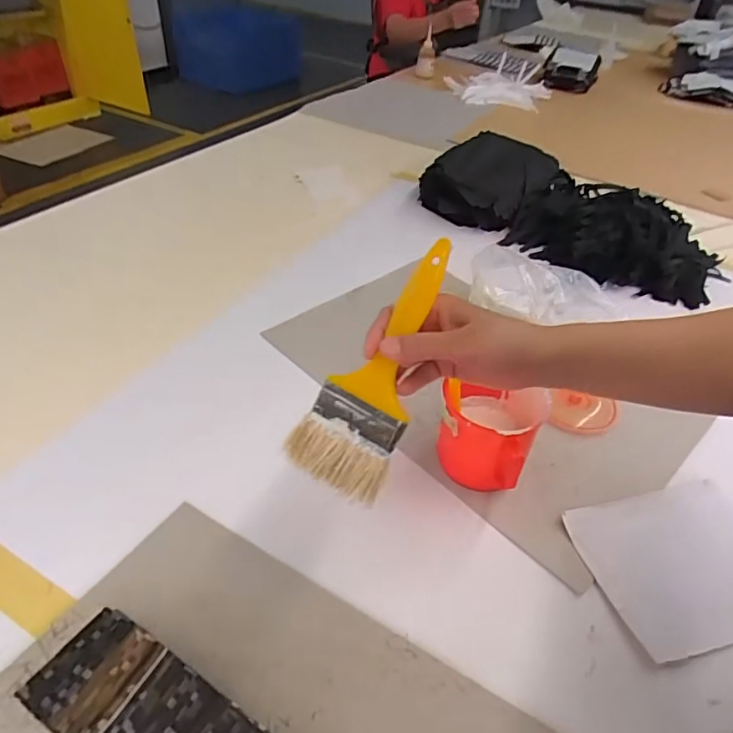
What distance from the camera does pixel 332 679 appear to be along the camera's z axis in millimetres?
457

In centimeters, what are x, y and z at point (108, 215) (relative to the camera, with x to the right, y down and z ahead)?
(-55.6, -32.7, 116.8)

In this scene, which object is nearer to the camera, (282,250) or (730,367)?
(730,367)

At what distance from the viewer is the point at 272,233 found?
4.444ft

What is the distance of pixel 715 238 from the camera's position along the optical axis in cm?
114.1

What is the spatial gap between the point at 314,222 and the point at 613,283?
729 mm

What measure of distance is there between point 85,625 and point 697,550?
0.658m

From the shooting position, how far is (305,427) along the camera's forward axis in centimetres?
40.0

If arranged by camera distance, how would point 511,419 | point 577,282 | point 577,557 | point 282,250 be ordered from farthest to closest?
point 282,250 → point 577,282 → point 511,419 → point 577,557

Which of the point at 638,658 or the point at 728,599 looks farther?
the point at 728,599

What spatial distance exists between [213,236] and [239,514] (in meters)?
0.684

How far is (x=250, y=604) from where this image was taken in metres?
0.505

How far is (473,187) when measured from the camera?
3.560 feet

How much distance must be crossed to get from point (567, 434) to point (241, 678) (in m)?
0.460

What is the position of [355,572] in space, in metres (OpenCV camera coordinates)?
(-0.011, 0.207, 0.539)

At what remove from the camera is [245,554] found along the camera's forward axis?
536 mm

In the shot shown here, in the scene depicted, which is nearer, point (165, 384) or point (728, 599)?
point (728, 599)

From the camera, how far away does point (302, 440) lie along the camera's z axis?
1.301 ft

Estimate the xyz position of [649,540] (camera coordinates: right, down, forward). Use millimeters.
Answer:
(340, 209, 631)

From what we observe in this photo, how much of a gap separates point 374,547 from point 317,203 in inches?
37.03

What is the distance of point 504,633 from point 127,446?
2.352ft

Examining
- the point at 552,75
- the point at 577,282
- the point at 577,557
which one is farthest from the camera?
the point at 552,75

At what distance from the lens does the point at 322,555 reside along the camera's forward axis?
548 mm
